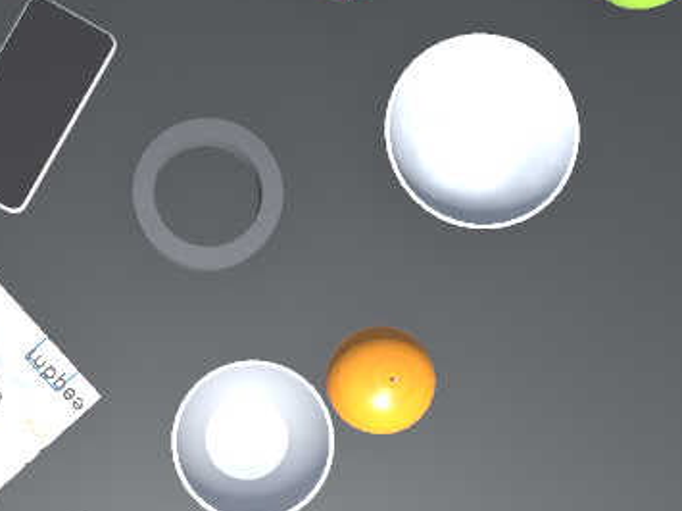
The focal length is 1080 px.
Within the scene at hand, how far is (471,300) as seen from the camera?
0.804 metres

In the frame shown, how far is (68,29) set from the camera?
0.762 m

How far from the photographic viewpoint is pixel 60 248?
0.752m

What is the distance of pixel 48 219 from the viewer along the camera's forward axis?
0.753 metres

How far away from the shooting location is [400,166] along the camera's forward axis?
78.1 centimetres

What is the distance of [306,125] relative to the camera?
79.5cm

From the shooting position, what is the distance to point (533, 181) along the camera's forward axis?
2.645 feet

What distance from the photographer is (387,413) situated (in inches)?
28.31

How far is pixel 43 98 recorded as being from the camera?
2.471ft
